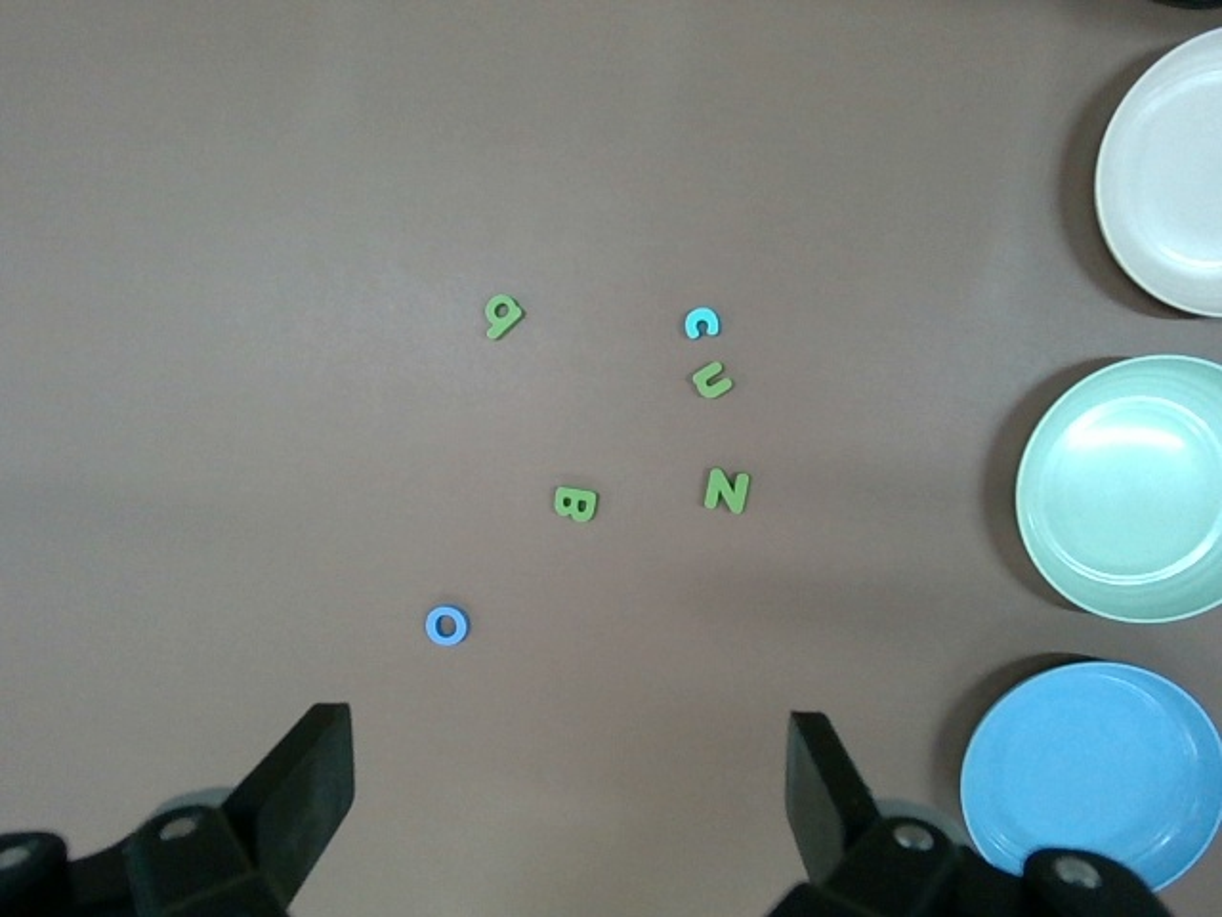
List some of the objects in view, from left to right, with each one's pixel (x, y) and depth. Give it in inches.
- blue letter O: [436, 616]; 23.4 in
- green letter N: [734, 493]; 22.6 in
- mint green plate: [1119, 486]; 21.9 in
- blue plate: [1119, 763]; 22.7 in
- white plate: [1159, 161]; 21.1 in

